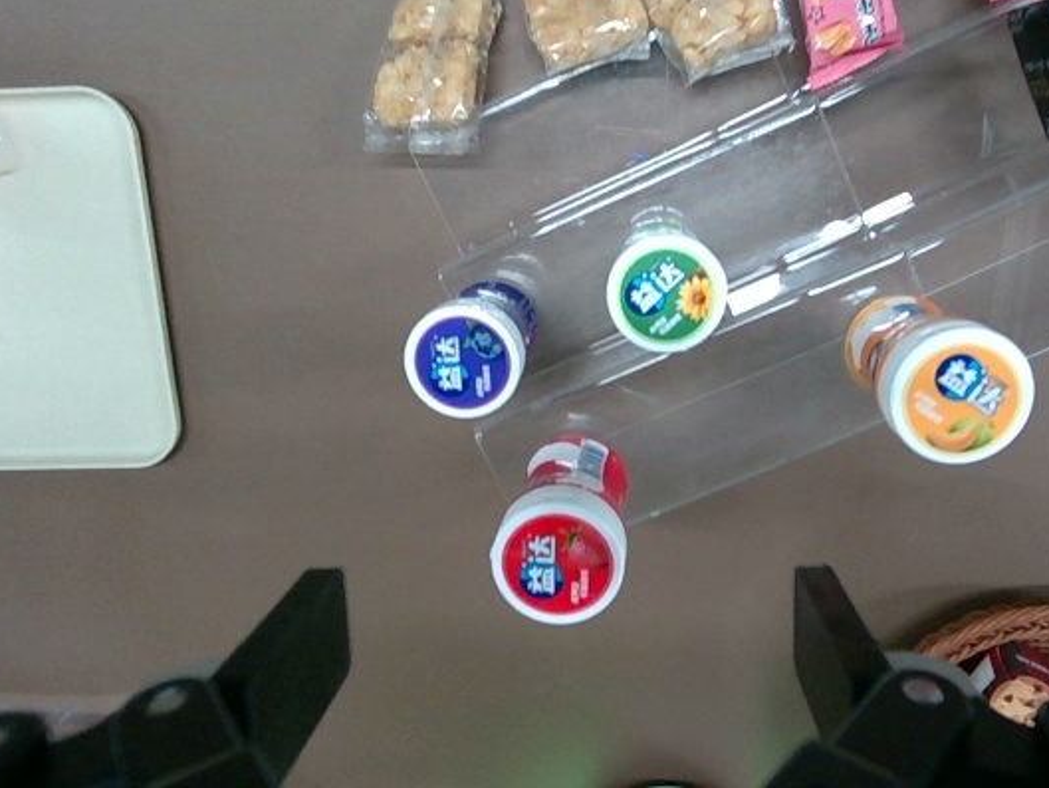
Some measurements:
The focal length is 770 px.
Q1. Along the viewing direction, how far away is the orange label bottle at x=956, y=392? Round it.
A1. 29 cm

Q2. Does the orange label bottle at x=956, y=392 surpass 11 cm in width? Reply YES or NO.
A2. NO

